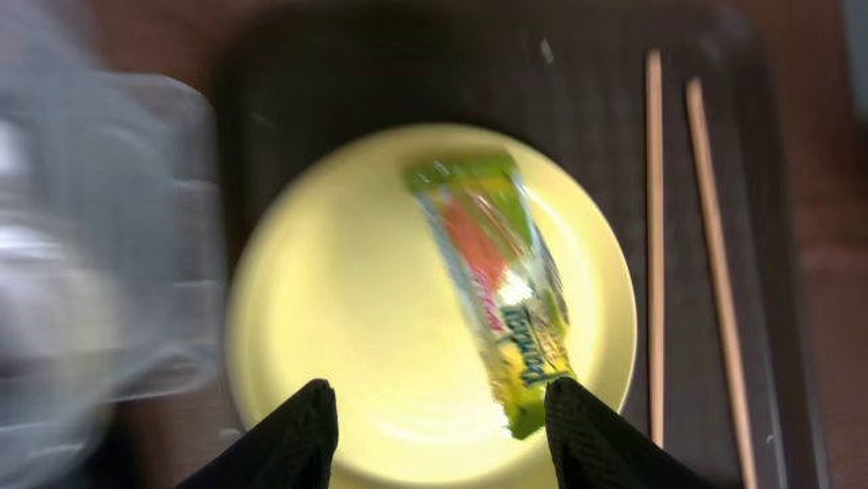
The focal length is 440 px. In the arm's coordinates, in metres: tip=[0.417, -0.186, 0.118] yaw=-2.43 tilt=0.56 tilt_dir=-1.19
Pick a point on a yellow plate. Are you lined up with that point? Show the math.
Yellow plate: at (345, 314)
Spot straight below the gripper: (386, 334)
Error right in the picture: about -0.019 m
Error up in the picture: about 0.010 m
Picture right, in the arm's axes = (cos(yaw), sin(yaw)) = (cos(-2.43), sin(-2.43)) = (-0.757, -0.653)
Picture up, in the arm's axes = (-sin(yaw), cos(yaw)) = (0.653, -0.757)
Move = error right * picture right + error up * picture up = -0.019 * (-0.757, -0.653) + 0.010 * (0.653, -0.757) = (0.021, 0.005) m
New position = tip + move = (0.417, -0.186) + (0.021, 0.005) = (0.438, -0.181) m
Distance to move = sqrt(0.021^2 + 0.005^2) = 0.022 m
Lined up (within 0.02 m)? 0.022 >= 0.02, so no
